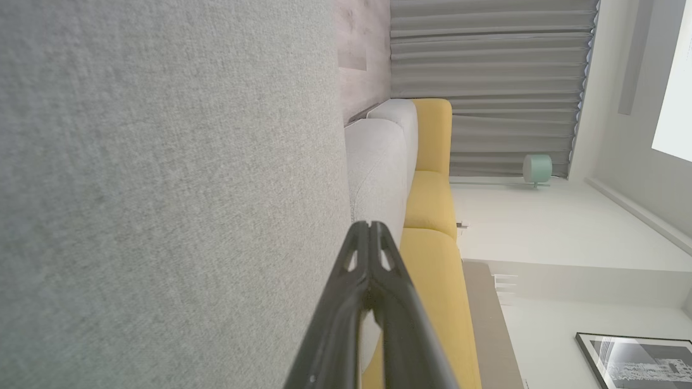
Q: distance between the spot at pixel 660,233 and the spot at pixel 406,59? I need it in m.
2.77
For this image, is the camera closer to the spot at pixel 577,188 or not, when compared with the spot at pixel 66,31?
no
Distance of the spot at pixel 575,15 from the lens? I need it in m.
2.86
